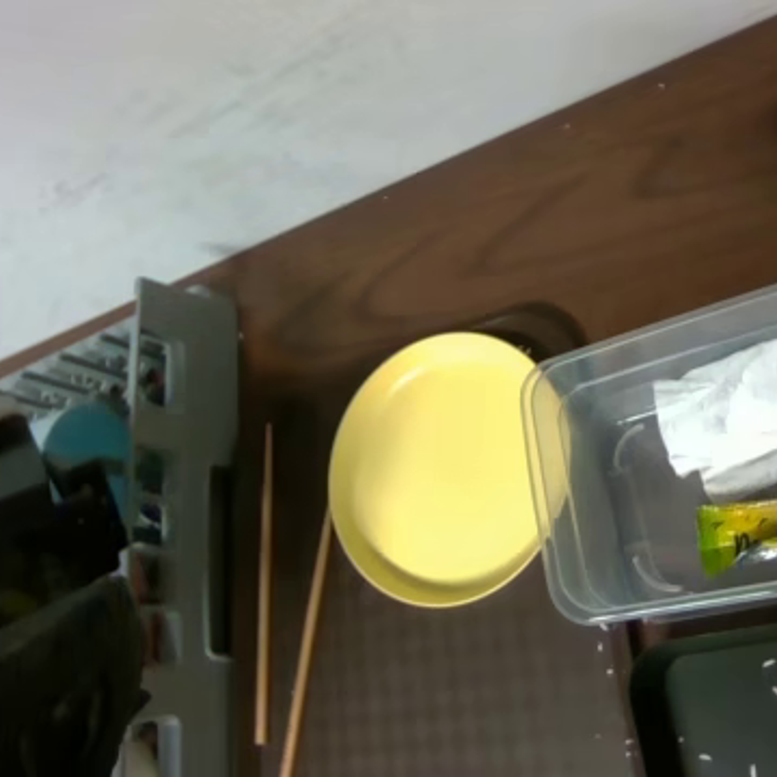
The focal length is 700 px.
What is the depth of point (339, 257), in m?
0.60
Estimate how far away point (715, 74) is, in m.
0.48
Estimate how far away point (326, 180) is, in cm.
58.2
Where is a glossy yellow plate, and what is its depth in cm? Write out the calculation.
Location: (430, 497)
Edges: (428, 340), (437, 606)
Size in pixels = √((437 − 428)² + (606 − 340)²) = 266 px
Real size ≈ 18.7 cm
Depth = focal length × real size ÷ size in pixels = 700 × 18.7 ÷ 266 = 49.2 cm
